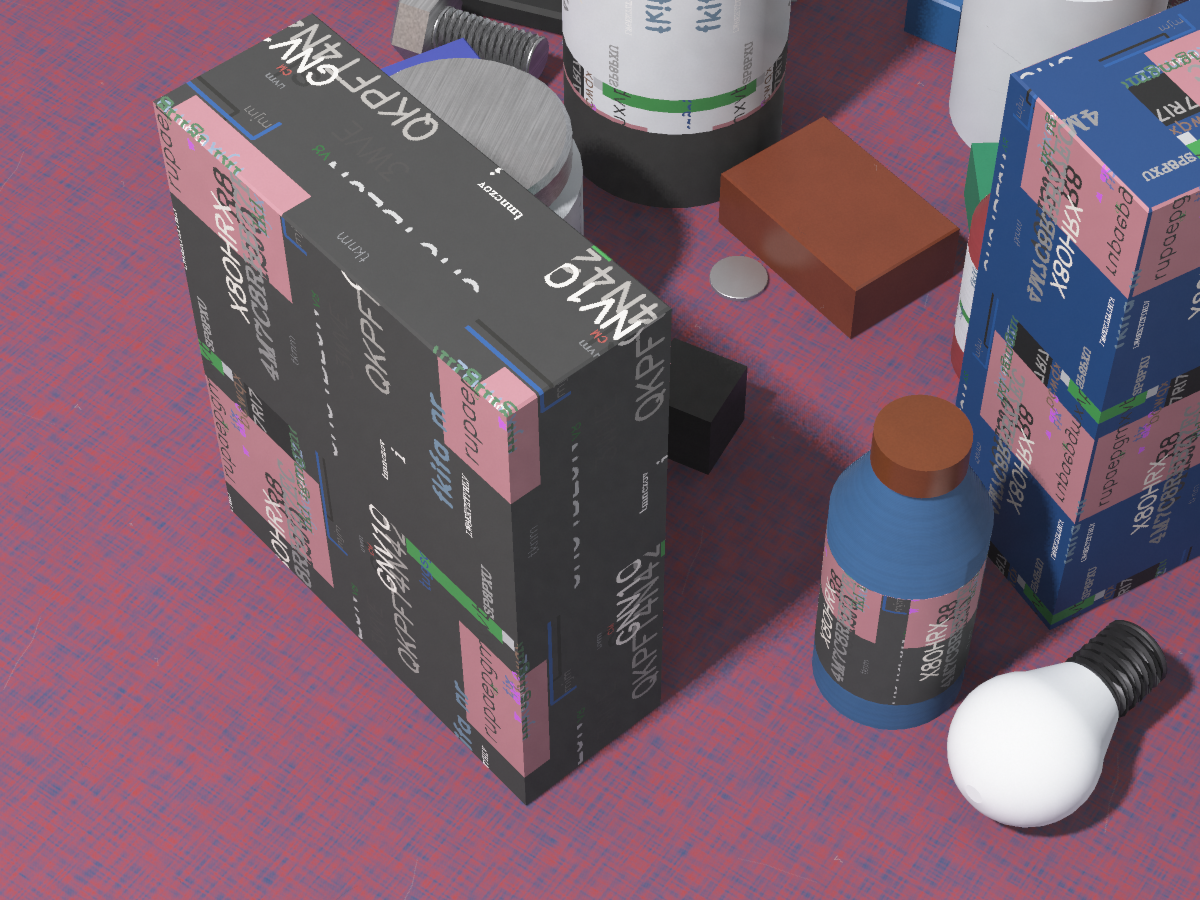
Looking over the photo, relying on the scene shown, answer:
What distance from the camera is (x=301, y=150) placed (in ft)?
2.377

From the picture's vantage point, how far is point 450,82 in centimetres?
88.4

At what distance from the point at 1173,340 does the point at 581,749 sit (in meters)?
0.230

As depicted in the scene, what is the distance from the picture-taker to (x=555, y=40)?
3.444 feet

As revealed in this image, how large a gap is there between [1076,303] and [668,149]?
0.249 metres

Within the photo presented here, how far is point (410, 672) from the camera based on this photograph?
2.732 ft

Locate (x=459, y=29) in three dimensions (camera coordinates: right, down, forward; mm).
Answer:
(-57, -172, 1021)

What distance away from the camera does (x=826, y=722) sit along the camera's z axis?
83.5 centimetres

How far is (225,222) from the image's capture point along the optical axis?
0.745m

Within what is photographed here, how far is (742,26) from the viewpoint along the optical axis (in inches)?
36.34

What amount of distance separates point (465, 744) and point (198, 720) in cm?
9.0

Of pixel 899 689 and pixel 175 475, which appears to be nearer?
pixel 899 689

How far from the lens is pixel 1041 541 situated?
836mm

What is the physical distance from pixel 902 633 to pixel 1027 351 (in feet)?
0.322

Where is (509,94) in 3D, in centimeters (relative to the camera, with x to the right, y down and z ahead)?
(-3.2, -12.5, 88.0)

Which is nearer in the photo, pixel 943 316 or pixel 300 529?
pixel 300 529

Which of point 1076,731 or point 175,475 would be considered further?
point 175,475
